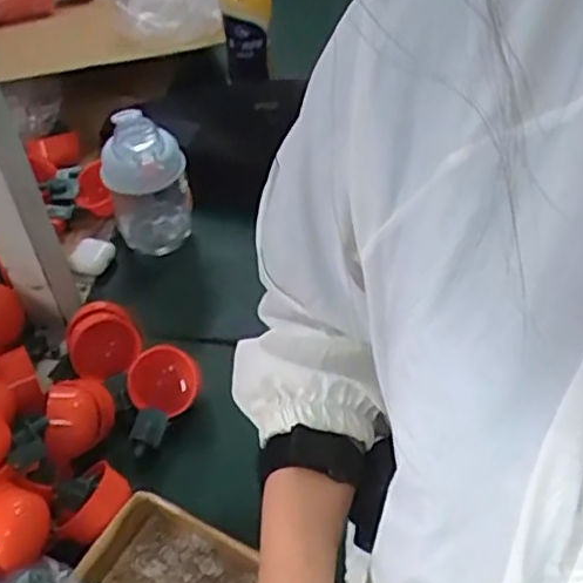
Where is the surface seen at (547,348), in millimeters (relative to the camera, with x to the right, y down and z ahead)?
(86, 19, 243)

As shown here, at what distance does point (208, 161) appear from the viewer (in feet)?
2.706

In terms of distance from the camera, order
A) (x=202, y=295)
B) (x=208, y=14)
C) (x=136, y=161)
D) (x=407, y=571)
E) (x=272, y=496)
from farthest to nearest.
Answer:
(x=208, y=14) > (x=202, y=295) > (x=136, y=161) > (x=272, y=496) > (x=407, y=571)

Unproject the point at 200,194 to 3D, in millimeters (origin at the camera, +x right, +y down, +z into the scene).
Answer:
(-103, -110, 807)

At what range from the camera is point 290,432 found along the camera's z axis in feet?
1.309

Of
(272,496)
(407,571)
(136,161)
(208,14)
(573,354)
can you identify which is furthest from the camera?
(208,14)

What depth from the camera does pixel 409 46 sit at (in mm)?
264

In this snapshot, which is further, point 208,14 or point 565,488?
point 208,14

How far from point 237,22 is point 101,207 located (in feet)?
0.869

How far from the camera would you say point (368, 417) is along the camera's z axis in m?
0.428

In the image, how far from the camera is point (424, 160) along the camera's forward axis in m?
0.278

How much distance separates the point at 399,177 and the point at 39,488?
0.415 metres

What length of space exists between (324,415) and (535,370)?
178 millimetres

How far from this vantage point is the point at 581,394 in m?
0.236

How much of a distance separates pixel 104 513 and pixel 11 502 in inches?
2.83

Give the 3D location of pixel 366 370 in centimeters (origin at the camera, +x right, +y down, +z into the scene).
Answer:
(4.2, 4.5, 40.9)

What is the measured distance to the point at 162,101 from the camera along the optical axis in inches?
35.12

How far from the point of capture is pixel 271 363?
0.413 meters

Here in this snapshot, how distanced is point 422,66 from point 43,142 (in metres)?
0.653

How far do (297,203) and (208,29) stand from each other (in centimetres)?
61.9

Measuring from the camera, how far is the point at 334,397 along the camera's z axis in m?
0.409

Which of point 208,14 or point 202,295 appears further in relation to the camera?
point 208,14

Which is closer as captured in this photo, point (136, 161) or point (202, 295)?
point (136, 161)
